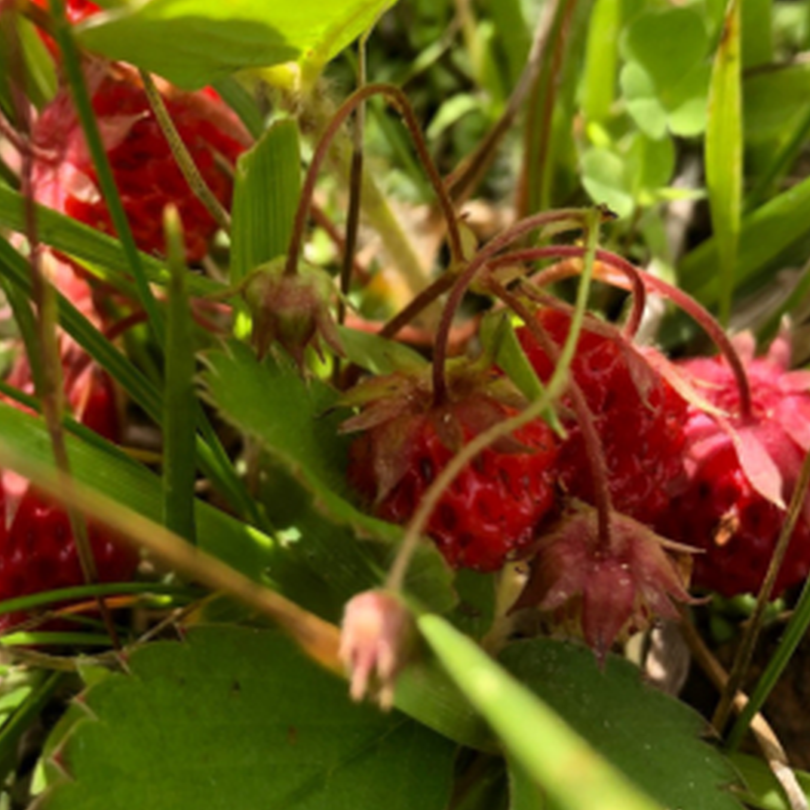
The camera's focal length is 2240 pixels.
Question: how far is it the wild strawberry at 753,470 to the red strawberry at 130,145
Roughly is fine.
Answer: 0.04 meters

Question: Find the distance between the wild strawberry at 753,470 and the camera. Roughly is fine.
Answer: 0.13 meters

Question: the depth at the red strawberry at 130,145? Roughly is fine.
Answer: 0.14 meters

